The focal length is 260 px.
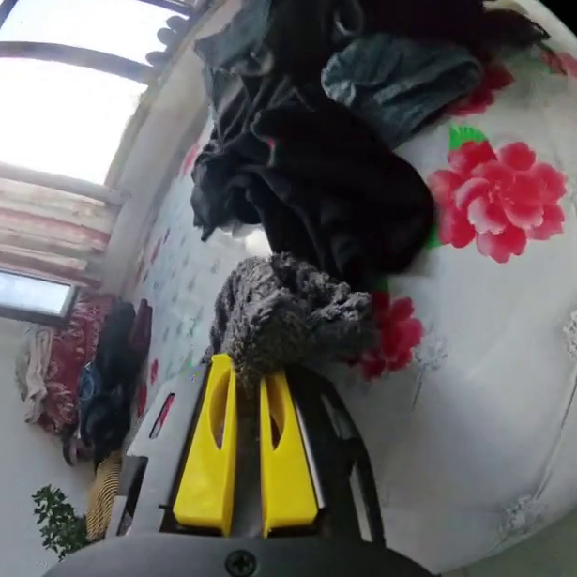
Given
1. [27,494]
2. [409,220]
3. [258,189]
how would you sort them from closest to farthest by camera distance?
[409,220] < [258,189] < [27,494]

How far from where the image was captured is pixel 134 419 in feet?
3.18

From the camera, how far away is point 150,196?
6.579ft

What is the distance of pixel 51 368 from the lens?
1457 mm

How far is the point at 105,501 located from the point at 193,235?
129.6 centimetres

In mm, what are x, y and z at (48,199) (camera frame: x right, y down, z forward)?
(-1844, -889, 1548)

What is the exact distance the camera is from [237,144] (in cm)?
45.1

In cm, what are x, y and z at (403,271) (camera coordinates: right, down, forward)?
(13.2, -2.4, 29.7)

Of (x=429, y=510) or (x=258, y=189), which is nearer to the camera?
(x=429, y=510)

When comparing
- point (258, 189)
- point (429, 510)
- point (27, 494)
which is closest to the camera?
point (429, 510)

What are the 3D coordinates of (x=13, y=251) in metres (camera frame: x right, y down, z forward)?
(-2.332, -0.530, 1.519)

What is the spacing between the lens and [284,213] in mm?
395

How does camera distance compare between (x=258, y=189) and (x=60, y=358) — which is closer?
(x=258, y=189)

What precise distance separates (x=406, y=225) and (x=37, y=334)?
2.61 m

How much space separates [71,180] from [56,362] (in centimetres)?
151.1

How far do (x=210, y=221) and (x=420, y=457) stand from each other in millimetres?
698

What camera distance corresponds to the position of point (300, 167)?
369 mm

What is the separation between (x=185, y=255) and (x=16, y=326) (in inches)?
101.49

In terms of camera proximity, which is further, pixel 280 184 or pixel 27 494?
pixel 27 494

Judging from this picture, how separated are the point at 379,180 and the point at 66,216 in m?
2.40

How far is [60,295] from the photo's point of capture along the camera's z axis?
6.396 feet

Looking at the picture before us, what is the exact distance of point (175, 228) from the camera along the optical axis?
1.22 metres

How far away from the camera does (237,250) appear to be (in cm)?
62.2
